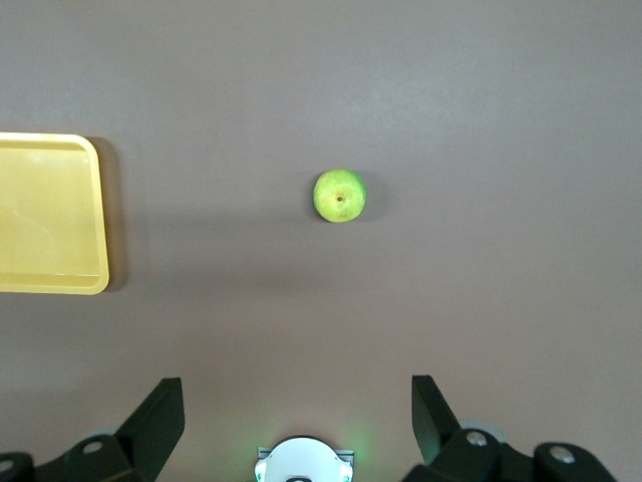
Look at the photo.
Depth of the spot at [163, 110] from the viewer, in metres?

It's 0.613m away.

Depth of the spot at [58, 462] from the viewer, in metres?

It's 0.105m away.

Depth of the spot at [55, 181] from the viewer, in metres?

It's 0.639m away.

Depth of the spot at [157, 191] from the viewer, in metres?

It's 0.642m away.

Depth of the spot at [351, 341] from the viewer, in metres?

It's 0.692m away.

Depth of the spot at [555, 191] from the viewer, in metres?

It's 0.620m away.

